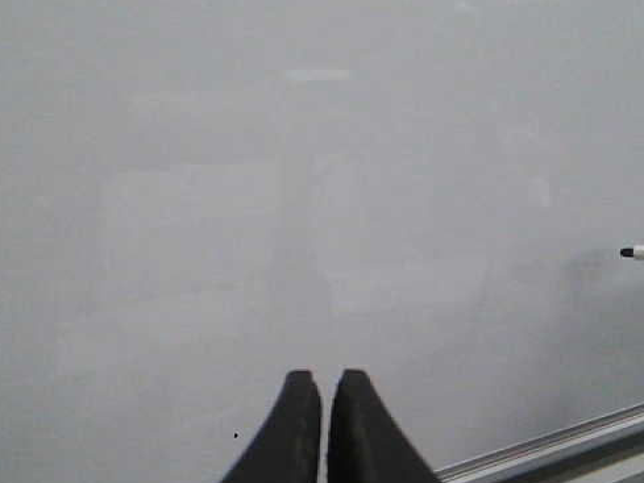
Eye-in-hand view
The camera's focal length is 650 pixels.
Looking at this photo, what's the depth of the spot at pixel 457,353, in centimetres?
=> 33.2 cm
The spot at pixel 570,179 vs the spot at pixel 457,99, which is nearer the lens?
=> The spot at pixel 457,99
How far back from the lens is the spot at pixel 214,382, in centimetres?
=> 27.9 cm
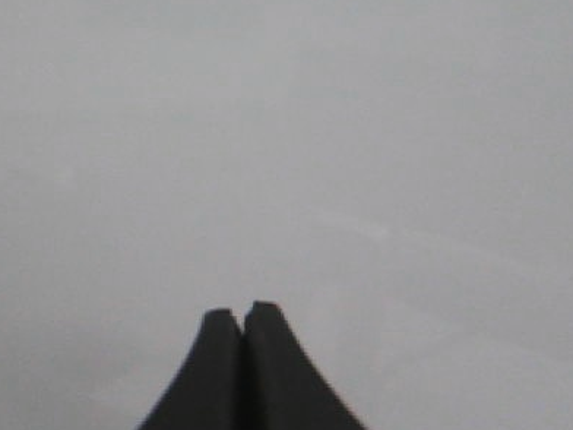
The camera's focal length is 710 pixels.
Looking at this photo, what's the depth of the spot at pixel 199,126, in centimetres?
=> 28.4 cm
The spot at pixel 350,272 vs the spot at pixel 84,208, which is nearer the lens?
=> The spot at pixel 350,272
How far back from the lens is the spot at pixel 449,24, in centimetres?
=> 22.8 cm
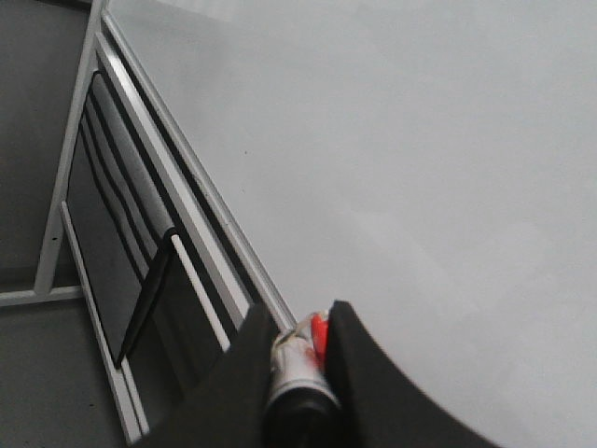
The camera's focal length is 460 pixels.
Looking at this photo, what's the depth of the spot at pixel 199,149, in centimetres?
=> 50.2 cm
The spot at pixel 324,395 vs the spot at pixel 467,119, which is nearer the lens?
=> The spot at pixel 324,395
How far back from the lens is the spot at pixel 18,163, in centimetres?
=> 93.7 cm
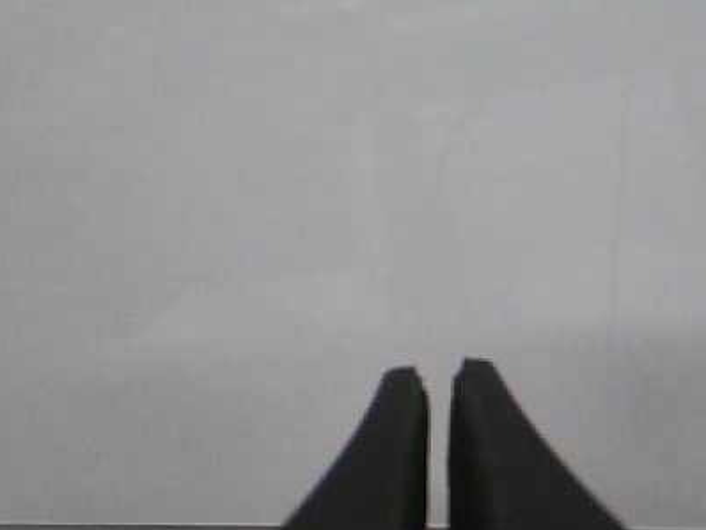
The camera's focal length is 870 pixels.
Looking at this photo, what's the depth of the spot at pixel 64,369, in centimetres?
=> 37.8 cm
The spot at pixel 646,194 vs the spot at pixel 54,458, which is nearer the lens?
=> The spot at pixel 646,194
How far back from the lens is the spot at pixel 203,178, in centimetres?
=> 30.7 cm
